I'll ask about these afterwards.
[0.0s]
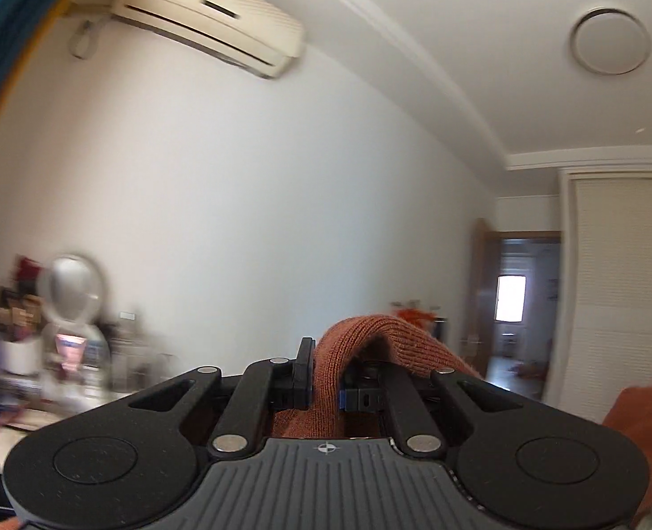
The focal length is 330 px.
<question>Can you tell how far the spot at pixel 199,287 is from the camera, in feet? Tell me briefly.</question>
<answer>Around 3.5 ft.</answer>
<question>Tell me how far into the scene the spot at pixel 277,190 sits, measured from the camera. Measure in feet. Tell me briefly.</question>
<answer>Estimated at 4.3 ft.</answer>
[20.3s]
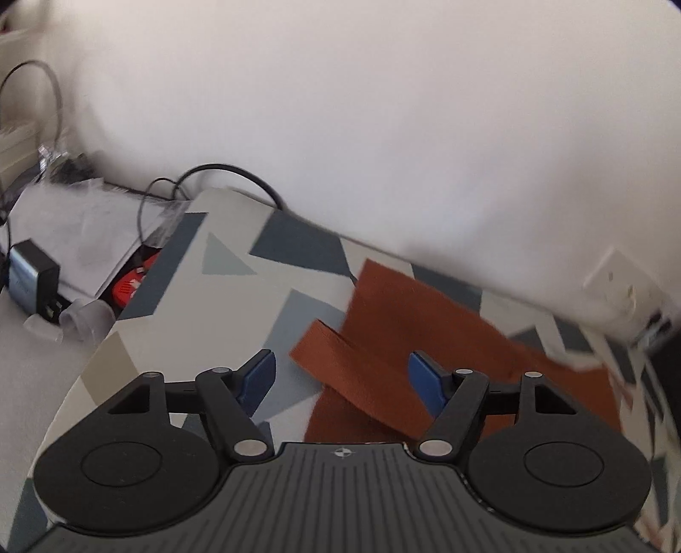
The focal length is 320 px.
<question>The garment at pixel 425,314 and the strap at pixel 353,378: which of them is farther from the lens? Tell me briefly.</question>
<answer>The garment is the more distant one.</answer>
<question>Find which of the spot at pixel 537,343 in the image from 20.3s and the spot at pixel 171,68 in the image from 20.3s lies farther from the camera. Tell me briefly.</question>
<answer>I think the spot at pixel 537,343 in the image from 20.3s.</answer>
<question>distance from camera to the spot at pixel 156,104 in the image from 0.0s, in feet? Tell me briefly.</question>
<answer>Somewhere near 3.1 ft.</answer>
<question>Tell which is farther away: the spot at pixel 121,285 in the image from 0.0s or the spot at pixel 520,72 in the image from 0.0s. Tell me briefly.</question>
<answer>That would be the spot at pixel 520,72 in the image from 0.0s.</answer>
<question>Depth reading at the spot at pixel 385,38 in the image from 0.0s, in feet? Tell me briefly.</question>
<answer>The depth is 4.5 ft.</answer>
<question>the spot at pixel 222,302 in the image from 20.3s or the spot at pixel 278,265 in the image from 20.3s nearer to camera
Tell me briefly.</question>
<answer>Looks like the spot at pixel 222,302 in the image from 20.3s.</answer>
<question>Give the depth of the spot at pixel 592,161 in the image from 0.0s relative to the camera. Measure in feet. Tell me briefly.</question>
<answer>It's roughly 6.3 ft from the lens.</answer>
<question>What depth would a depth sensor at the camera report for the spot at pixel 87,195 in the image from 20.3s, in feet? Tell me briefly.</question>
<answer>Around 0.9 ft.</answer>
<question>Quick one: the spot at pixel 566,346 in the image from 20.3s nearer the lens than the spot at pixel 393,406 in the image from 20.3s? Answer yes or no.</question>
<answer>no</answer>
